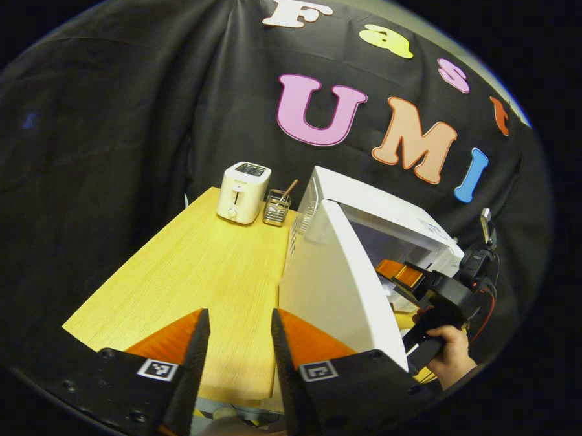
Input: Distance of point x=103, y=183 relative to point x=255, y=166? [cm] Round it. Write numbers in words.
Output: forty-nine centimetres
Input: Distance of point x=180, y=123 relative to point x=332, y=140? [cm] Round it. Write numbers in words.
Output: fifty-seven centimetres
Input: Distance of point x=147, y=321 relative to point x=76, y=170? [cm] Round it. Write numbers in words.
Output: thirty-eight centimetres
